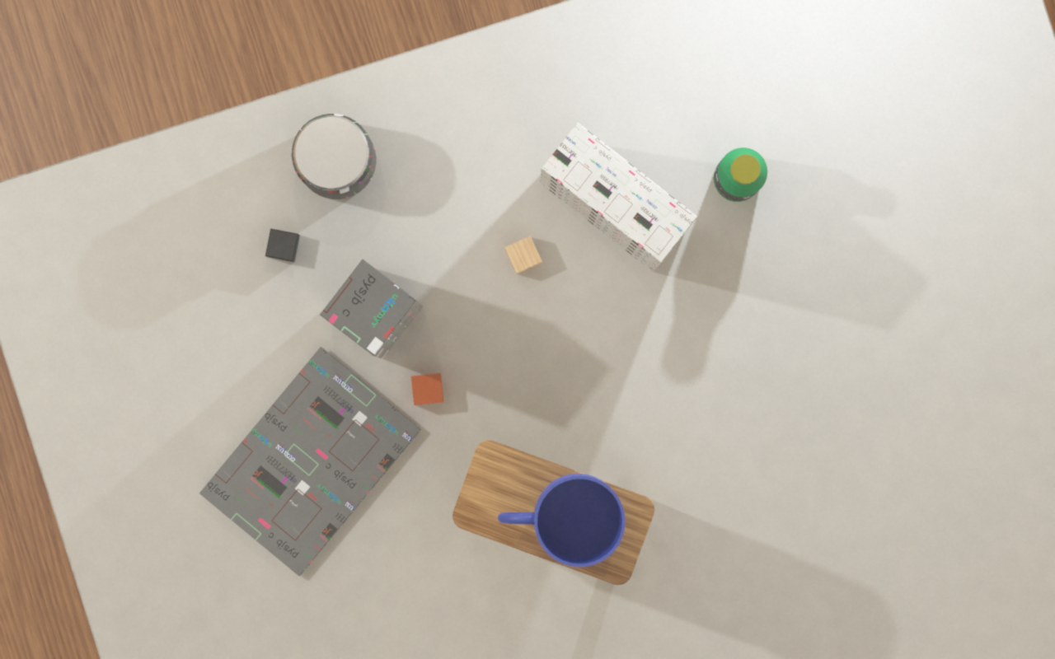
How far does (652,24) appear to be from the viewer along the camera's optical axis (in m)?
3.56

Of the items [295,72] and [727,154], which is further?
[295,72]

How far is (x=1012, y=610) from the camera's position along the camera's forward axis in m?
3.55

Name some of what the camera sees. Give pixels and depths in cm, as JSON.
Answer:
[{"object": "book", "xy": [310, 461], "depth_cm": 353.7}]

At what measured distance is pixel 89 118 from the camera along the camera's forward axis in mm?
4287

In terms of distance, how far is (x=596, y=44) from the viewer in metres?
3.56

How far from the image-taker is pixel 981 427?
3552 mm

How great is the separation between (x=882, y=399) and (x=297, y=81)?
1.08 meters

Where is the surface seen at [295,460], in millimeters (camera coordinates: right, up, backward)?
(-247, -139, -3537)

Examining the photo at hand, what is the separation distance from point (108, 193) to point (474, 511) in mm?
540

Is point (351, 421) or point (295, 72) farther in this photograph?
point (295, 72)

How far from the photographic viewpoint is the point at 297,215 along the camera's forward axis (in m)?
3.56

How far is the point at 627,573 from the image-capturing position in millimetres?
3395

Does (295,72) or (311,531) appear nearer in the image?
(311,531)

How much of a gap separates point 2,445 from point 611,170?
1255mm

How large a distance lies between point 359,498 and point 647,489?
0.31 metres

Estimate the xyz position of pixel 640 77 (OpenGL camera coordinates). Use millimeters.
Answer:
(121, 270, -3560)

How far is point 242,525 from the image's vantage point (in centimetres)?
353.5
